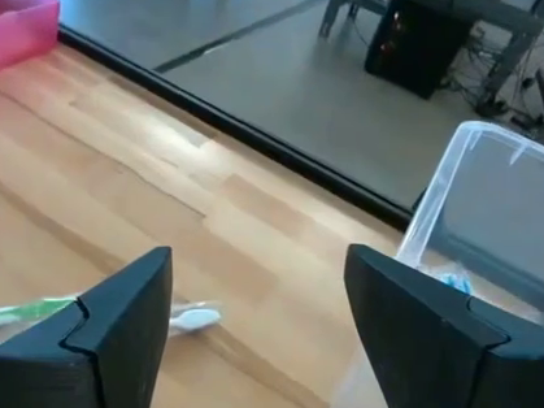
camera to the point at <86, 86> distance pls
=> 52 cm
closer one? the point at <543, 111> / the point at <157, 98>
=> the point at <157, 98>
Would the point at <543, 96> be more than 400 cm from the camera in this shot? True or false?
=> false
Which one is closer up, the point at <491, 1> or the point at <192, 103>?
=> the point at <192, 103>
Depth reading at the point at <331, 120>?
=> 227 cm
Tell me the distance between the point at <543, 111> and the point at <157, 98>.
=> 296 cm
